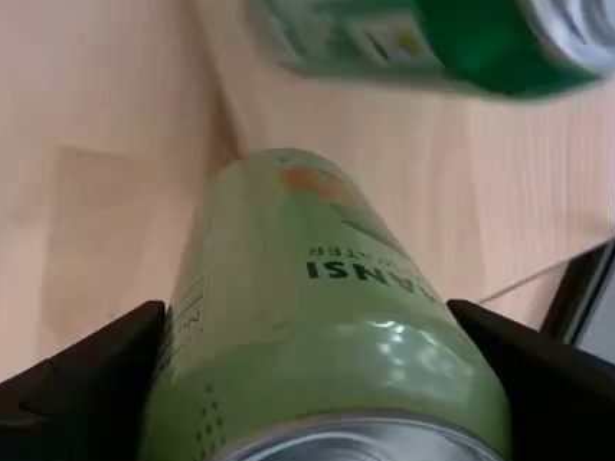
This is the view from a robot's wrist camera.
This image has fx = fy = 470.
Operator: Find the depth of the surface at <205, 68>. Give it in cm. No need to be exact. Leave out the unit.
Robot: 22
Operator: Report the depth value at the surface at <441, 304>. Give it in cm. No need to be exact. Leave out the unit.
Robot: 9
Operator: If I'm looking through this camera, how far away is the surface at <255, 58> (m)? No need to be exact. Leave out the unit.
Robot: 0.18
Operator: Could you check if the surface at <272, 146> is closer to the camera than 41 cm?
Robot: yes
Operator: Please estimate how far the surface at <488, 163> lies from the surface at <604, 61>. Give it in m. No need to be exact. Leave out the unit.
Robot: 0.16
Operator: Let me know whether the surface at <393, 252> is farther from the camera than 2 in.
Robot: yes
